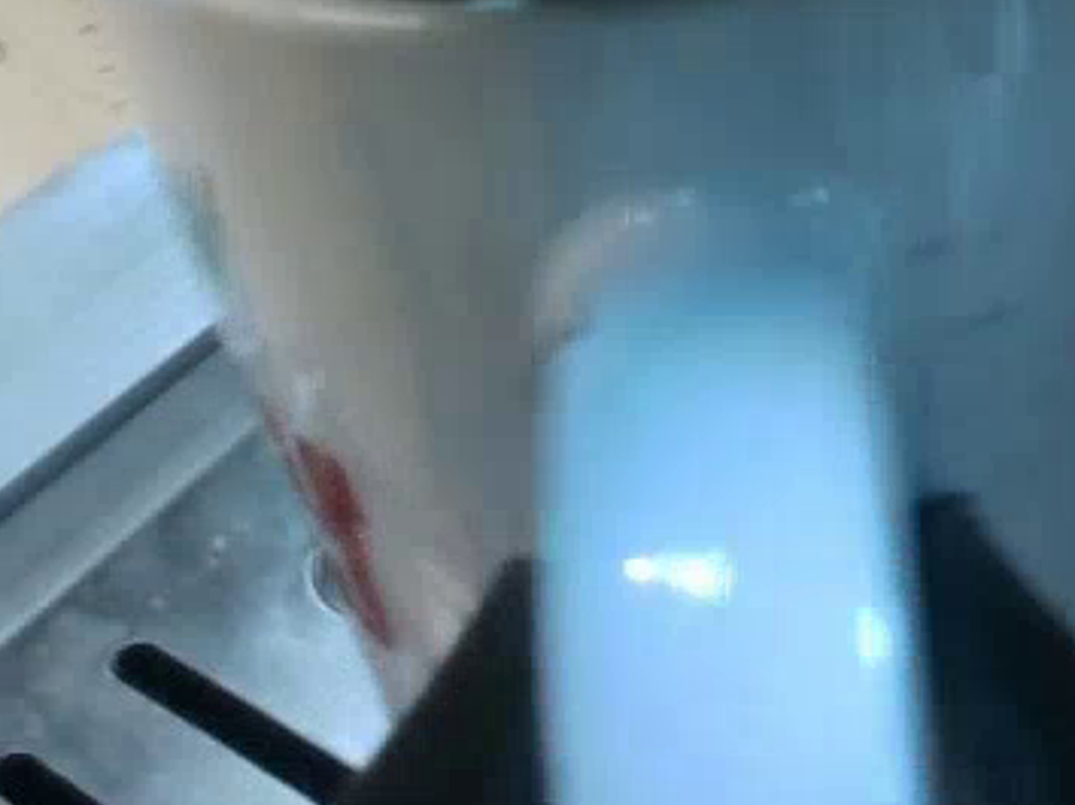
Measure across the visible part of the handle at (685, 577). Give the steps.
True span ≈ 1.7 cm
Opposite edges: (542, 584), (909, 568)
Span in pixels = √((909 − 542)² + (584 − 568)²) = 367 px
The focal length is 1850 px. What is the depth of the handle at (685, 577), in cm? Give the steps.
Depth = focal length × true span / span in pixels = 1850 × 1.7 / 367 = 8.6 cm
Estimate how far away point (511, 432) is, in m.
0.116
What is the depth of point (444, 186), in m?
0.103
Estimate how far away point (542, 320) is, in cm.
10.6
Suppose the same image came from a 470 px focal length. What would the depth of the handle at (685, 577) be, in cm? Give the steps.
Depth = focal length × true span / span in pixels = 470 × 1.7 / 367 = 2.2 cm
